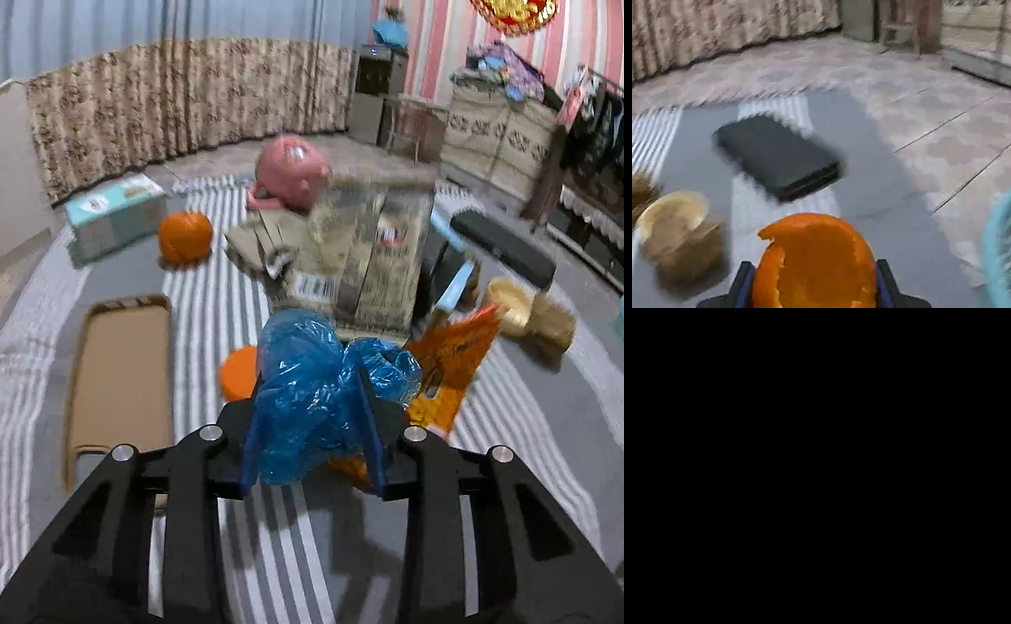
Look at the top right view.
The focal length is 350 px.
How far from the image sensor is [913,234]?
0.901ft

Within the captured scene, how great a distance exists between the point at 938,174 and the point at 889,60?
1372 mm

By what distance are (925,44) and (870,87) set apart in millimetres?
975

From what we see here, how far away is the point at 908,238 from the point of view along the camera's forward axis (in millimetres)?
270

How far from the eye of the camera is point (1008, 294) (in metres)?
0.187

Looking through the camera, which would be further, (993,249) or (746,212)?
(746,212)

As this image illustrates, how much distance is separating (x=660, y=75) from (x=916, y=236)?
2.549m

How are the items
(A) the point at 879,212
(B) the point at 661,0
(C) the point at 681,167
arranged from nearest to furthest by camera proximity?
(A) the point at 879,212 < (C) the point at 681,167 < (B) the point at 661,0

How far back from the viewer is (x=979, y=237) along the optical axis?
3.002 feet

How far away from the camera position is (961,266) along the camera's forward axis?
0.240 meters

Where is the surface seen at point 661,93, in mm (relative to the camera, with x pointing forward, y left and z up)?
(2058, 1010, 395)

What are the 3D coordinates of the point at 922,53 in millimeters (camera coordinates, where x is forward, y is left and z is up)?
(2512, -755, 761)

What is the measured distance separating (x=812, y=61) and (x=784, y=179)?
216.7 cm

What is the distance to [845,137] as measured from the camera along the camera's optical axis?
41.4 cm

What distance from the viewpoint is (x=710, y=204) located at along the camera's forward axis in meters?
0.316

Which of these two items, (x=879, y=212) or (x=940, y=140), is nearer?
(x=879, y=212)

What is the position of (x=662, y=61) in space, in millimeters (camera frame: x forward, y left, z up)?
(2330, 1154, 694)

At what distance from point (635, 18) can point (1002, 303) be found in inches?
99.62

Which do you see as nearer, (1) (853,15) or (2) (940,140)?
(2) (940,140)

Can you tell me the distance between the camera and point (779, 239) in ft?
0.351

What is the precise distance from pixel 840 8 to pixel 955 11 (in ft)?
4.340

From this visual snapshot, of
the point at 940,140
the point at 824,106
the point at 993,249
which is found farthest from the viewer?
the point at 940,140

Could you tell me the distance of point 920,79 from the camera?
6.614ft
